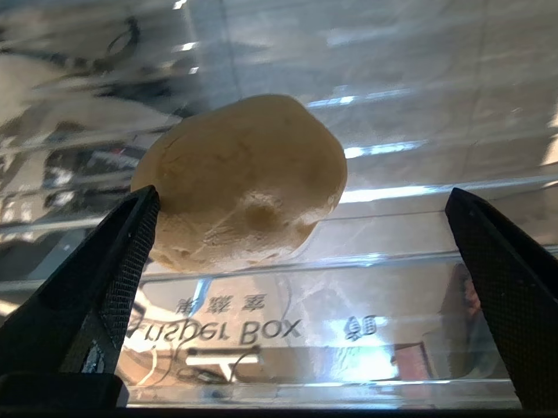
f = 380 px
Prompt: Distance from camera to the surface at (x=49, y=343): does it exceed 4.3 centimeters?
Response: yes

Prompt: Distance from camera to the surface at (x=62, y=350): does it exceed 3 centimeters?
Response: yes

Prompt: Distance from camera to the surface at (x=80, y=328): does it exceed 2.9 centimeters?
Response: yes

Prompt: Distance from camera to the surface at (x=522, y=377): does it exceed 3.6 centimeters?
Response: yes

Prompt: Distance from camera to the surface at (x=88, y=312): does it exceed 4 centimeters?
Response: yes

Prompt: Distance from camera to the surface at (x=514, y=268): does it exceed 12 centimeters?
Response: no

